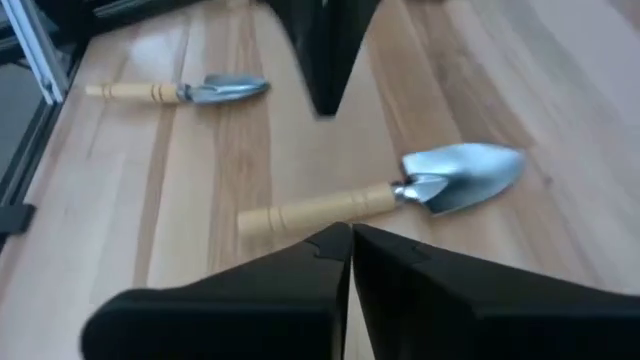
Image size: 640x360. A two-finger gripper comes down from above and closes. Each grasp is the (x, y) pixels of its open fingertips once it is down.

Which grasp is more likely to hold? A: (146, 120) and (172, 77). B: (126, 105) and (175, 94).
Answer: A

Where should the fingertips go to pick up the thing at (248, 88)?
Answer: [[172, 112], [187, 80]]

